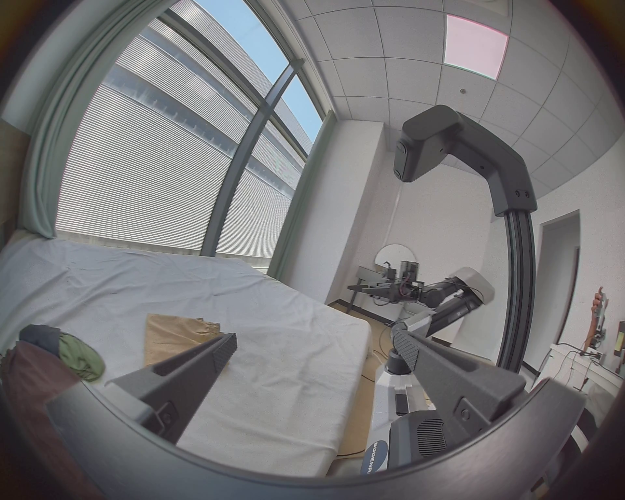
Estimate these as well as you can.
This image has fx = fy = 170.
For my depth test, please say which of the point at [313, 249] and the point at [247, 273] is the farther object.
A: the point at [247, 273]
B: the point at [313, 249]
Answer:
B
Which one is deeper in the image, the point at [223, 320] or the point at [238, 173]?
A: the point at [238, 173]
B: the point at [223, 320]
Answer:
A
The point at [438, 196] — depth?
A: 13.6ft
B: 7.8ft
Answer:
B
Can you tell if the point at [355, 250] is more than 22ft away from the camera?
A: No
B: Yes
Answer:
A
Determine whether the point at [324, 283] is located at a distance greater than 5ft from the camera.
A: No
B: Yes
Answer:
B
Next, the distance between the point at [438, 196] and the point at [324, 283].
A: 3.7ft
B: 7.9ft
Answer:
B
